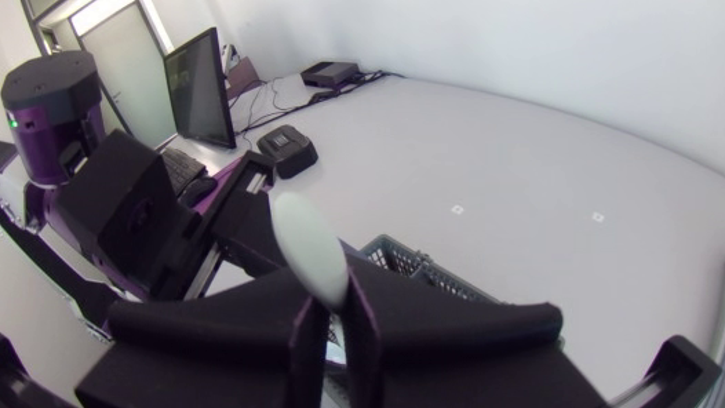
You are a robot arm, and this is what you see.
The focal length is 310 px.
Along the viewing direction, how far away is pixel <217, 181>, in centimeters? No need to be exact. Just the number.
77
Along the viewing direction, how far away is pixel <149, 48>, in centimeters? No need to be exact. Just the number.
289
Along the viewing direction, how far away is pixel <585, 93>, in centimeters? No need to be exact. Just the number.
51
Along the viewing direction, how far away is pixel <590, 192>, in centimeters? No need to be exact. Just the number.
41
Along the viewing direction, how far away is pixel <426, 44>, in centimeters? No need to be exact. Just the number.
80
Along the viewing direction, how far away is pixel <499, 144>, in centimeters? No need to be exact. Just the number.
57
